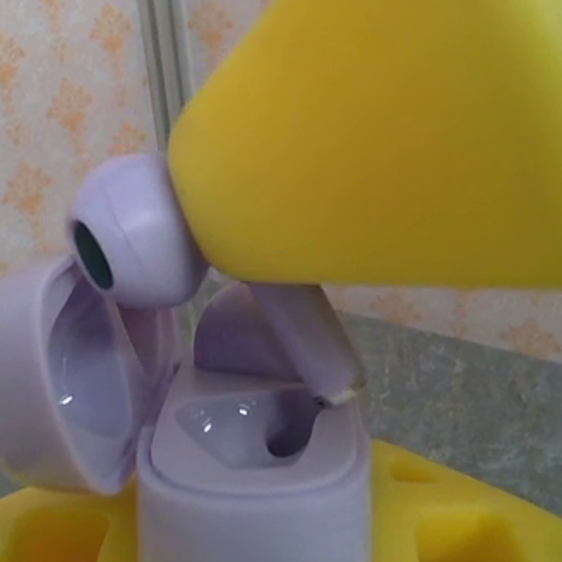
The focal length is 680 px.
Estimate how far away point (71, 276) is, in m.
0.063
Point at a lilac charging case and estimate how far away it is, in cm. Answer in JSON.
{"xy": [252, 499], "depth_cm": 5.1}
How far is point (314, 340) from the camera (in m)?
0.067
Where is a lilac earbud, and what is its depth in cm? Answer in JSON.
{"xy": [124, 235], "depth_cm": 5.9}
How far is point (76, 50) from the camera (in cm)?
67.0
